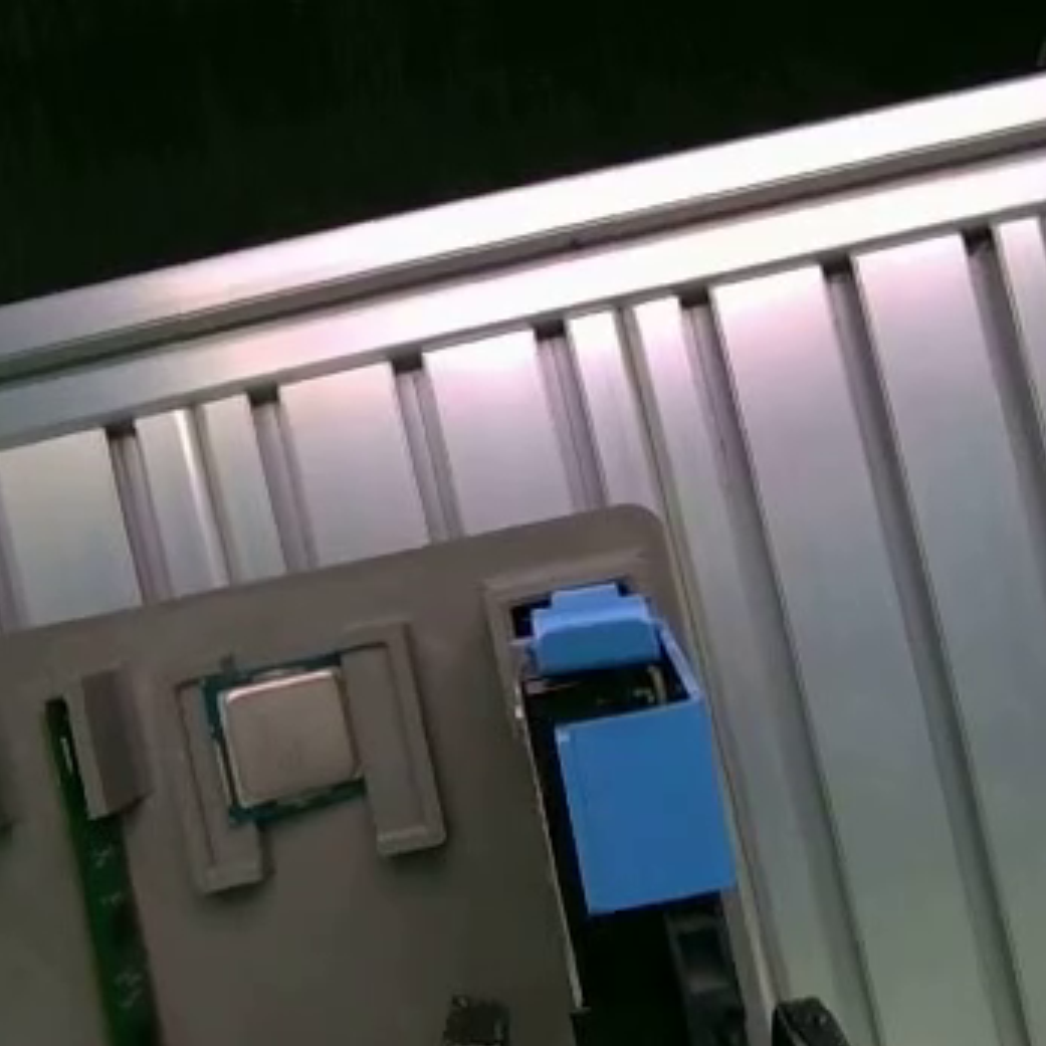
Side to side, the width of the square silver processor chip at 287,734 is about 3.1 centimetres.
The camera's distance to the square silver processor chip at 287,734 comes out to 30.3 centimetres.
